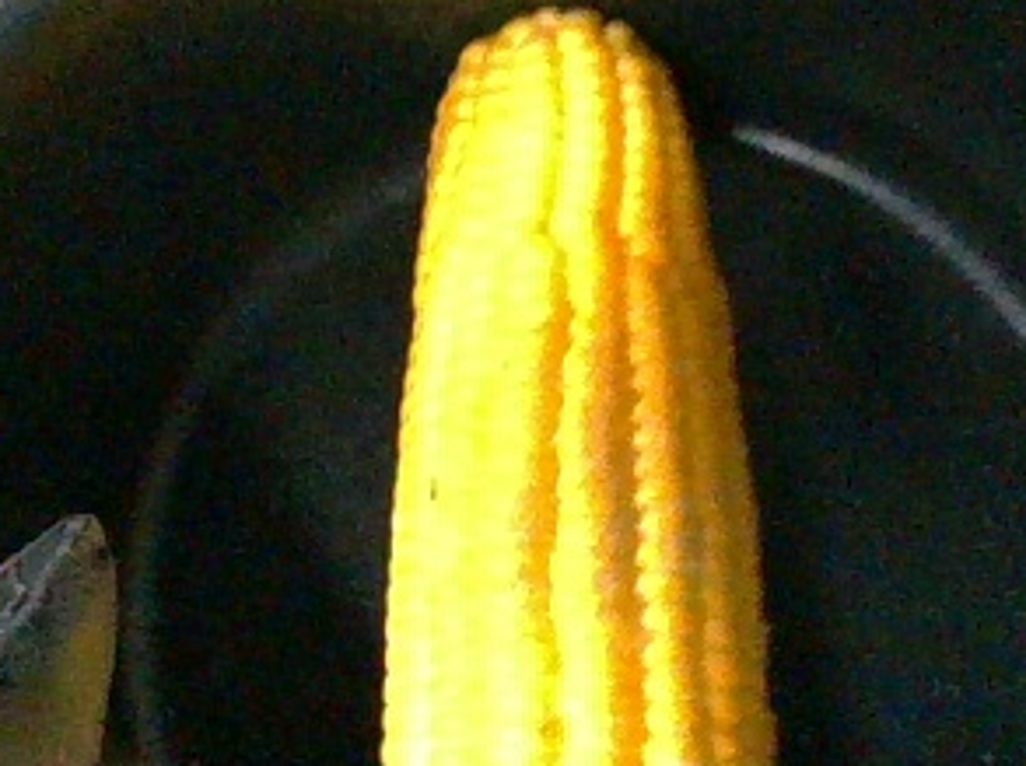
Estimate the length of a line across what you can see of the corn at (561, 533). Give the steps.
Physical size: about 4.6 cm
Endpoints: (390, 533), (758, 533)
Size in the image = 758 - 390 = 368 px
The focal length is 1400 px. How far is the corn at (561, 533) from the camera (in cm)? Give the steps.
Depth = focal length * physical size / size in the image = 1400 * 4.6 / 368 = 17.5 cm
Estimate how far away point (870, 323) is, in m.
0.213
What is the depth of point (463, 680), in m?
0.159
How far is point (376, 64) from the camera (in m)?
0.203
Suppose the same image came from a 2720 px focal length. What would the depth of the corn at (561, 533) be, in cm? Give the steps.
Depth = focal length * physical size / size in the image = 2720 * 4.6 / 368 = 34.0 cm
